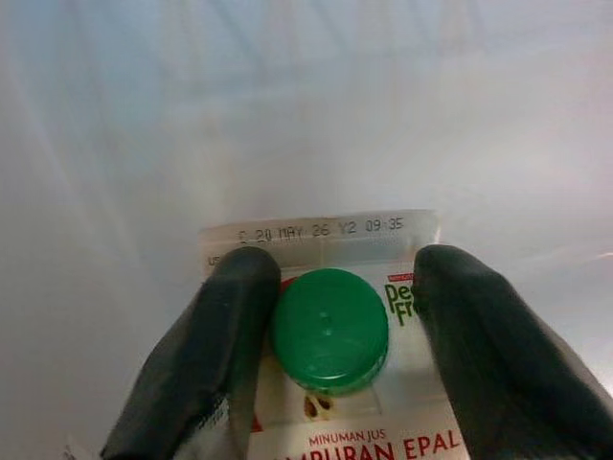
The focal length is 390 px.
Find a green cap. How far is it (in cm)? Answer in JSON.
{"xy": [329, 331], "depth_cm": 8.4}
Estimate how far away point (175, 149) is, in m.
0.173
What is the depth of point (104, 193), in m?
0.170
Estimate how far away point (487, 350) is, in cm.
6.3
